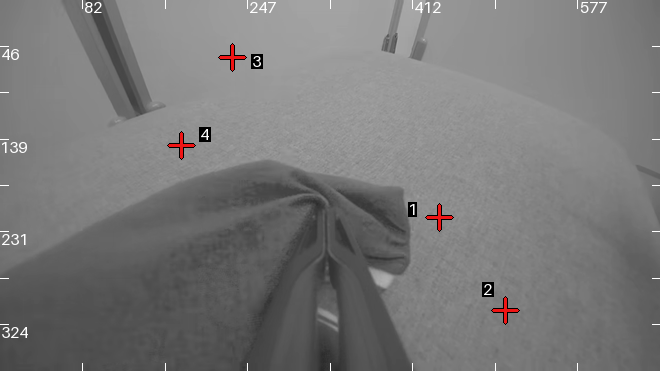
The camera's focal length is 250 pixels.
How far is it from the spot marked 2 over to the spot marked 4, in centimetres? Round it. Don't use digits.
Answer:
Twenty-four centimetres
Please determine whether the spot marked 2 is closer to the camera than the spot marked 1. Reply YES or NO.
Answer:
YES
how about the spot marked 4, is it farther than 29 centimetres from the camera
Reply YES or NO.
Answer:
NO
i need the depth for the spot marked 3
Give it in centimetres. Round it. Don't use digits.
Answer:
Fifty-eight centimetres
